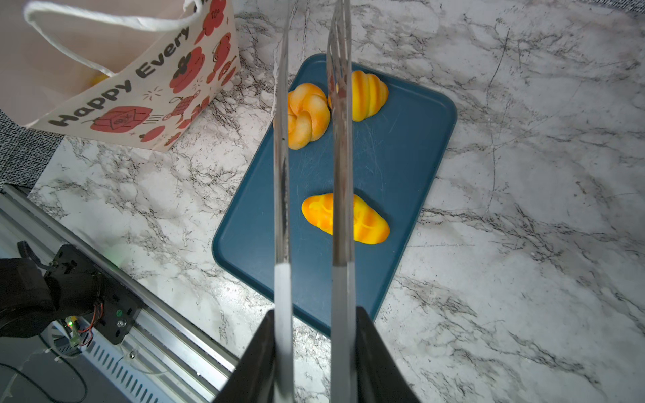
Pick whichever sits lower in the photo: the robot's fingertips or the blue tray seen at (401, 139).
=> the robot's fingertips
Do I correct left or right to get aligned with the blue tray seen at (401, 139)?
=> right
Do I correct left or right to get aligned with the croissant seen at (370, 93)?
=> right
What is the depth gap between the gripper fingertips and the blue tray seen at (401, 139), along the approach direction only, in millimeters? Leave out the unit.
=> 297
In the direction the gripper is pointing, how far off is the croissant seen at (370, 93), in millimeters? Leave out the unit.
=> 306
